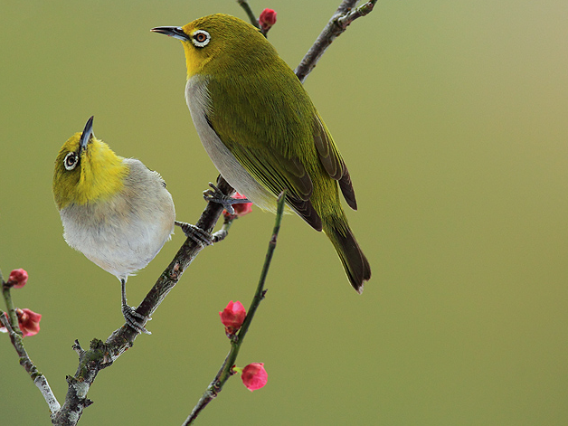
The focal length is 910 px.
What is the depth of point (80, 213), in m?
0.274
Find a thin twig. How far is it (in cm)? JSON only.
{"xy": [10, 307], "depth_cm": 25.3}
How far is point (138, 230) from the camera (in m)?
0.268
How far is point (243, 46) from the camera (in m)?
0.306
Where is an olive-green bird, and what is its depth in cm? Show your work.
Location: (266, 130)
Edge pixels: (193, 22), (366, 279)
Apparent size = sqrt((366 - 193)^2 + (279 - 22)^2) = 310 px
Physical size: about 10.5 cm
Distance = focal length * physical size / apparent size = 910 * 10.5 / 310 = 30.8 cm
